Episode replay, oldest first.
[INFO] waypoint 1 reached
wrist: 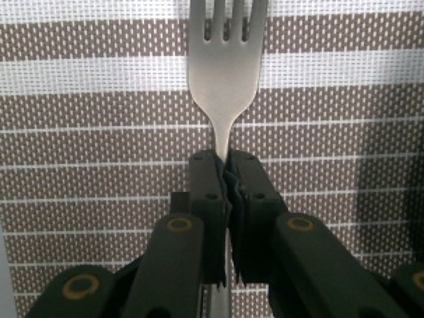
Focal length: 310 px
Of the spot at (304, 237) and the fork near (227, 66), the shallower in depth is the spot at (304, 237).
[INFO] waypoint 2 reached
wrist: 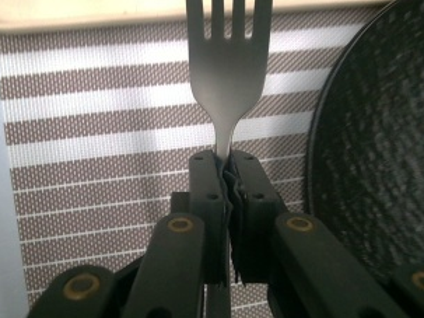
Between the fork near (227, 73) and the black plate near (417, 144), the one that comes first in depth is the fork.
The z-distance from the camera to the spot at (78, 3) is 14.8 centimeters.
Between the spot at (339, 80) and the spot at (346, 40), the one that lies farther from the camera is the spot at (346, 40).
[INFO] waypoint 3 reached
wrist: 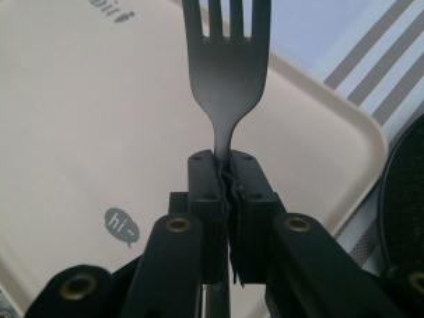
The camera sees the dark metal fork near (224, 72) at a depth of 9.3 centimeters.
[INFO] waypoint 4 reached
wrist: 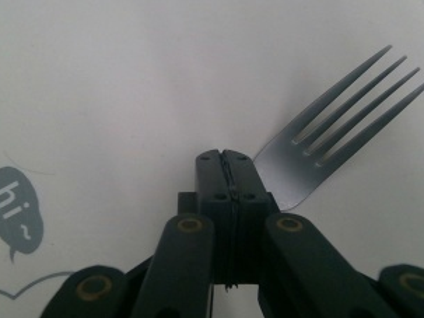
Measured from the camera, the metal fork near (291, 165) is 11.6 centimeters away.
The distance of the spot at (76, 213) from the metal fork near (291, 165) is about 8.2 centimeters.
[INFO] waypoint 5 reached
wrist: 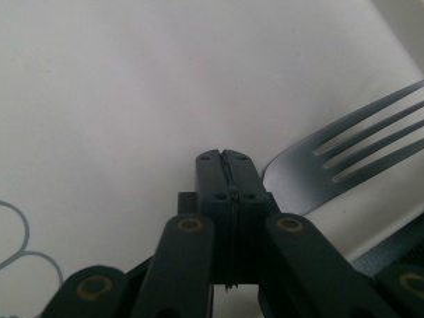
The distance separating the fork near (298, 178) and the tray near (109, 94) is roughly 7.7 centimeters.
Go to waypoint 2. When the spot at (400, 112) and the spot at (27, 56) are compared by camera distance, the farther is the spot at (400, 112).
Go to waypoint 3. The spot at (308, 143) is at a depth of 23.7 centimeters.
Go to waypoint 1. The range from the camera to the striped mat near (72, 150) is 10.4 centimeters.
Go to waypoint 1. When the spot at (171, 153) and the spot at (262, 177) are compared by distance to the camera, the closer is the spot at (262, 177).
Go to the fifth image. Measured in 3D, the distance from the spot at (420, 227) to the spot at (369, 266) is 2.3 centimeters.
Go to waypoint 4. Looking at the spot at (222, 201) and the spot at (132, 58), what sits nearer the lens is the spot at (222, 201).
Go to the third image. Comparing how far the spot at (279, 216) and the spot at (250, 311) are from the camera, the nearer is the spot at (279, 216).
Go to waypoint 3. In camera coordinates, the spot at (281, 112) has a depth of 24.5 centimeters.
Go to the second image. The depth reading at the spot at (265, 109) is 16.7 centimeters.
